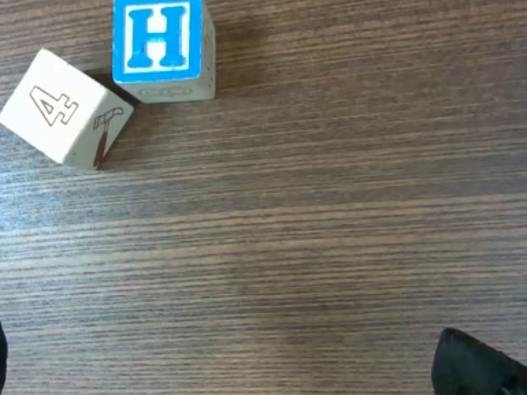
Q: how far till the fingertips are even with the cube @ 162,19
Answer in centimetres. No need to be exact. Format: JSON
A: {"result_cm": 8}
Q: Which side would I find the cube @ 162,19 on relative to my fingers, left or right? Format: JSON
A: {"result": "left"}
